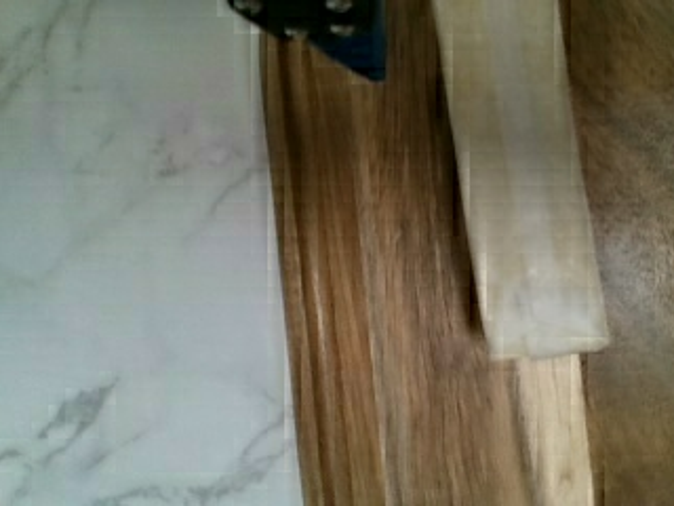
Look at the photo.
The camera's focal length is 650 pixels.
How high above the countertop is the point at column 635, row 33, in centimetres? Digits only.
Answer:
1.5
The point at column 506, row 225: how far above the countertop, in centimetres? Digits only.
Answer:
4.3
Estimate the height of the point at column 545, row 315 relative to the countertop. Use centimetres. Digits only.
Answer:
4.3
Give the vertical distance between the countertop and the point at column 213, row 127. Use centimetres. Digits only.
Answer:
0.0
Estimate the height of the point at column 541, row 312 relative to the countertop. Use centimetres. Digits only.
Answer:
4.3
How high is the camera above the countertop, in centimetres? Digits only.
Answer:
21.5
